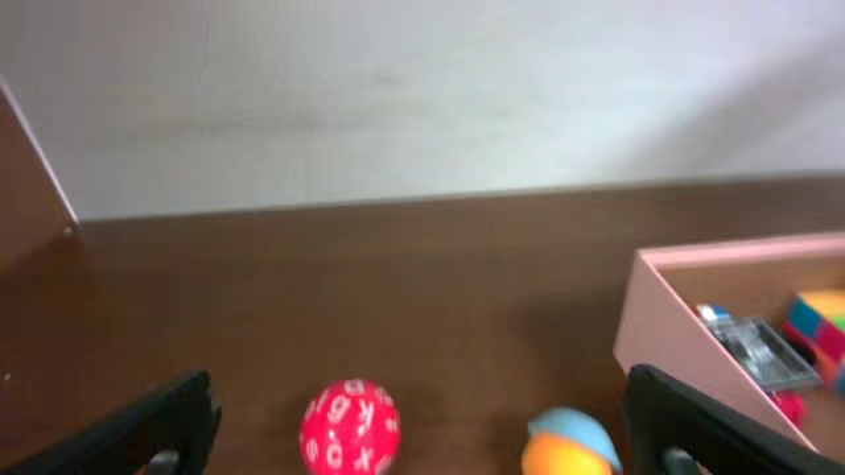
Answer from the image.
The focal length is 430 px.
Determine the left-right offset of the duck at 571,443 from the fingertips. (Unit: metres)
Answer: right by 0.083 m
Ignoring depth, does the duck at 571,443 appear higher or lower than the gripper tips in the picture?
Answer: lower
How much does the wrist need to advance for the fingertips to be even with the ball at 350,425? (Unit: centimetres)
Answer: about 10.0 cm
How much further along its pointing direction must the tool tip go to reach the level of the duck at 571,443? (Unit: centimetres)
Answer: about 9.2 cm
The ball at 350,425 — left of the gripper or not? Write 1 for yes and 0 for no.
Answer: 1
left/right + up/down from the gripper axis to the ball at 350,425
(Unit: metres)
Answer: left by 0.041 m / down by 0.130 m
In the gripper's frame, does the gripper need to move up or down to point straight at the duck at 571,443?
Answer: down
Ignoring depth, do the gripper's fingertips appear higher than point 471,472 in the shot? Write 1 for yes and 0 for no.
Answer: 1
